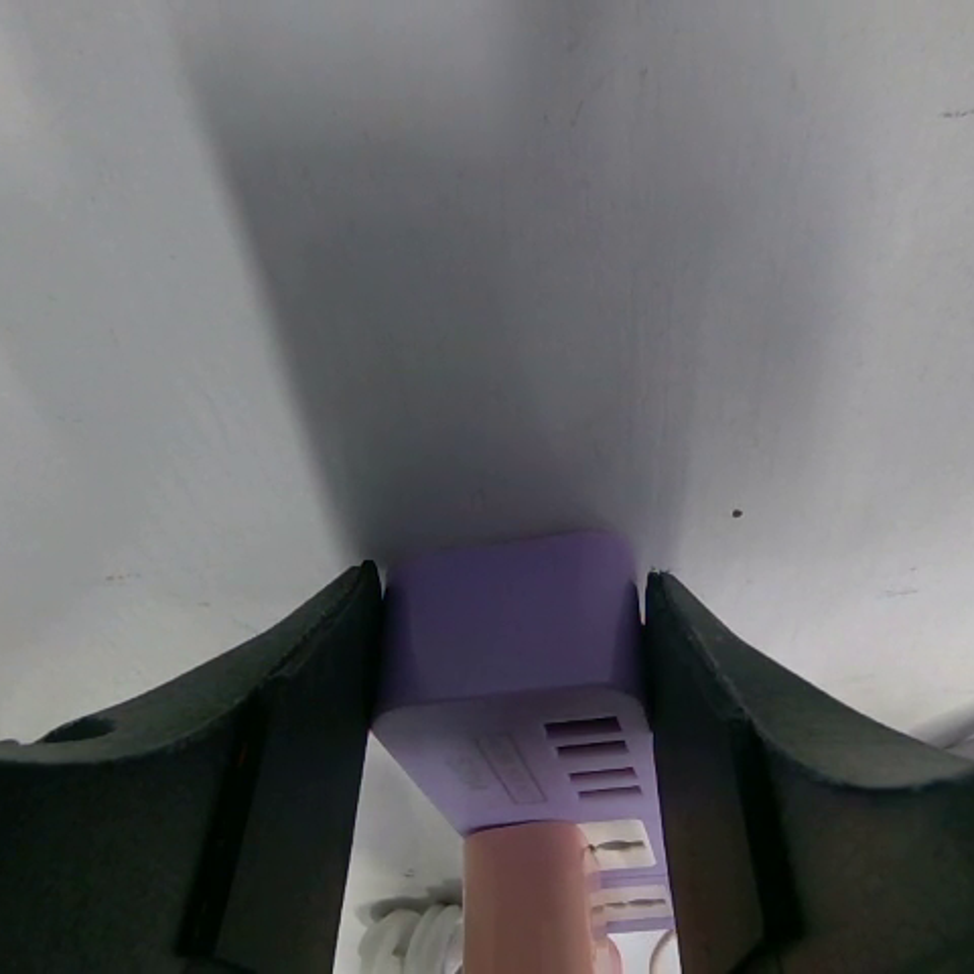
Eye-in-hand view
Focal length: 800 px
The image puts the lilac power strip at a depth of 13.1 cm.
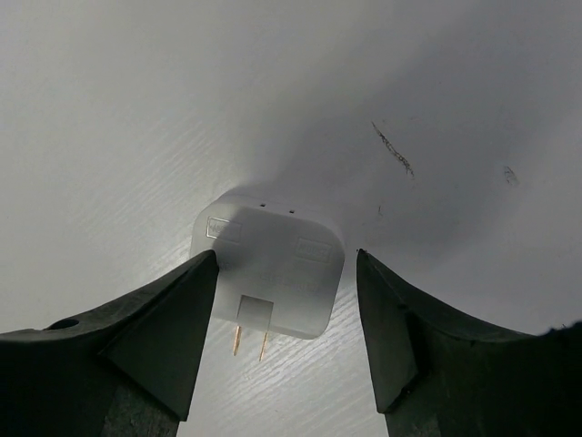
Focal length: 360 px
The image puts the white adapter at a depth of 14.7 cm.
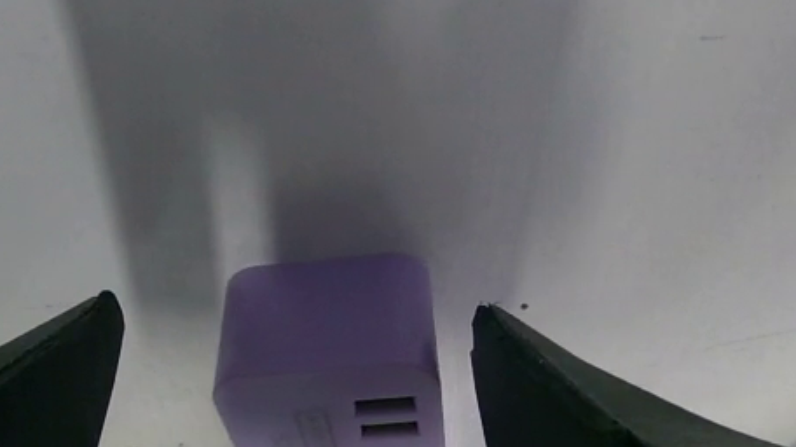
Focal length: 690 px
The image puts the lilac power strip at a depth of 13.8 cm.
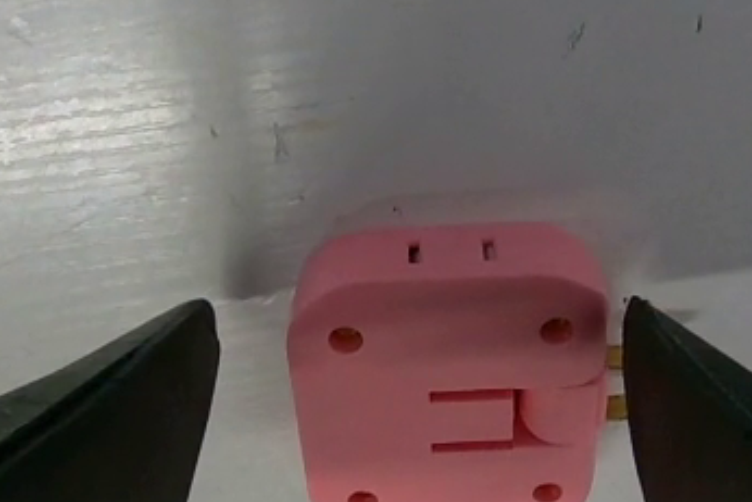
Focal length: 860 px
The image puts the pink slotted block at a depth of 14.6 cm.
